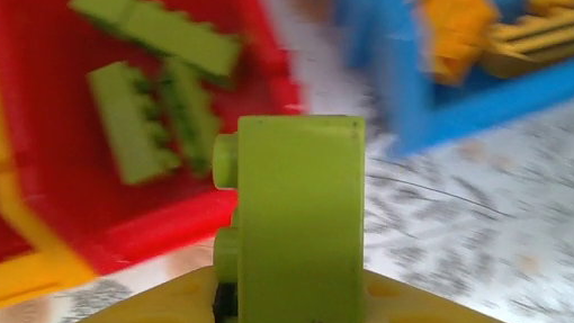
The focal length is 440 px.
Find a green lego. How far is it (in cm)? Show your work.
Location: (119, 84)
Edges: (114, 63), (153, 178)
Size in the image = sqrt((153 - 114)**2 + (178 - 63)**2) = 121 px
Real size ~ 6.4 cm
Distance from the camera = focal length * real size / size in the image = 440 * 6.4 / 121 = 23.3 cm
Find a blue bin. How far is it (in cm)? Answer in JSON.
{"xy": [382, 33], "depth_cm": 15.2}
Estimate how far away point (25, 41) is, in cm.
20.2
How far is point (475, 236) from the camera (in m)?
0.24
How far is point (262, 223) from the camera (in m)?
0.07
